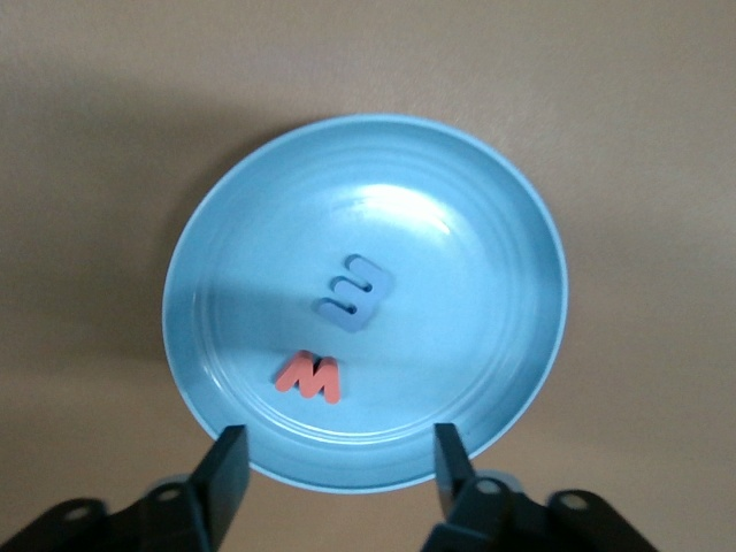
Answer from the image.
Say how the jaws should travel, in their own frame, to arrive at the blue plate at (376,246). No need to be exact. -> 1 centimeter to the right, then 7 centimeters up, then 7 centimeters forward.
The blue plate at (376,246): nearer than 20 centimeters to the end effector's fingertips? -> Yes.
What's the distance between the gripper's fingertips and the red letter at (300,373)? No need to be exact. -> 7 centimeters.
